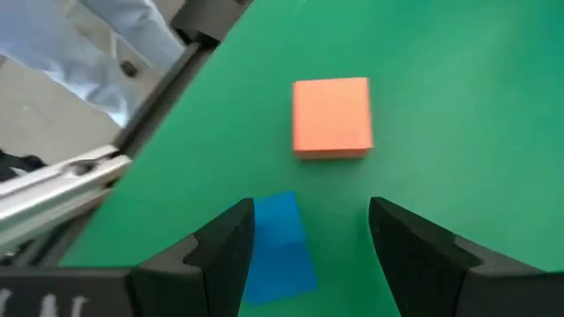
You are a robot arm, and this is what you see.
Tell me: which way should the gripper move sideways to avoid the salmon cube located at [332, 116], left or right?
Answer:
Left.
To get the salmon cube located at [332, 116] onto the blue block located at [281, 248], is the required image direction down or up?
Answer:
Down.
Need to move the gripper toward the blue block located at [281, 248] — which way sideways should it go?
Answer:
Left.
